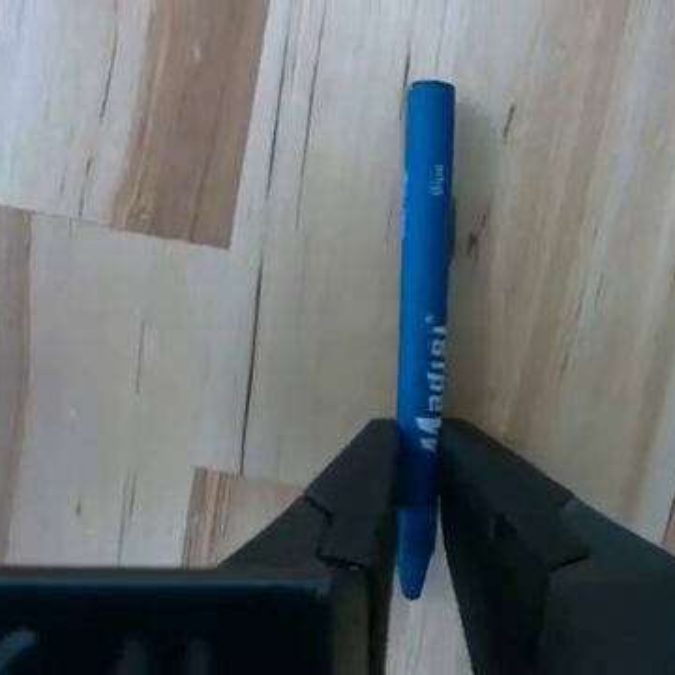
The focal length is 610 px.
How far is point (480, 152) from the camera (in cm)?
10.3
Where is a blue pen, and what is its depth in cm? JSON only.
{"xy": [428, 242], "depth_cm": 9.4}
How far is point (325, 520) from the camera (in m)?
0.068
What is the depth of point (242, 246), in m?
0.105
